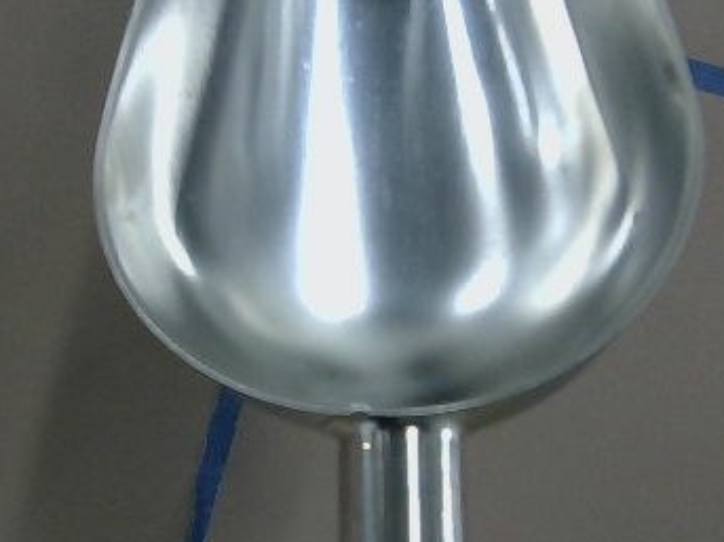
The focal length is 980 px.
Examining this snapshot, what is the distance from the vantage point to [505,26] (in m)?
0.189

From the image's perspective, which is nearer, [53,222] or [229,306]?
[229,306]

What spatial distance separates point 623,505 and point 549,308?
22.3 centimetres

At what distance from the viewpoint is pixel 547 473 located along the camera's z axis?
1.198 feet

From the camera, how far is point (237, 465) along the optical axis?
35.9cm

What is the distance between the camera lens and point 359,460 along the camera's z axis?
14.3cm

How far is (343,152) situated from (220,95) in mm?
27

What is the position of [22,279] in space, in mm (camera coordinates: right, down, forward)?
(-124, 3, 352)

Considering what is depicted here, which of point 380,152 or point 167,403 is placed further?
point 167,403

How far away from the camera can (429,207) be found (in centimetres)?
17.7

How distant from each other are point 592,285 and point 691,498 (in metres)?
0.229

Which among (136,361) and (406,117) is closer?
(406,117)

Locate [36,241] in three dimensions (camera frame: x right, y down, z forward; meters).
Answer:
(-0.119, -0.011, 0.351)

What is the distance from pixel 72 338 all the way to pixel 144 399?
0.035 metres

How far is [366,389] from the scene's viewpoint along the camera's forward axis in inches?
6.44

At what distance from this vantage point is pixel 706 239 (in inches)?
14.32

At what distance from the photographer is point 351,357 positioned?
0.548ft

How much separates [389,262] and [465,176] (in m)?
0.022

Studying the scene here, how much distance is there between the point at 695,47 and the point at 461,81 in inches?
8.18

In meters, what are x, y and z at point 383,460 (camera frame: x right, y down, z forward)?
(0.003, 0.027, 0.140)

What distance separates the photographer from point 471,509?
36.4 cm
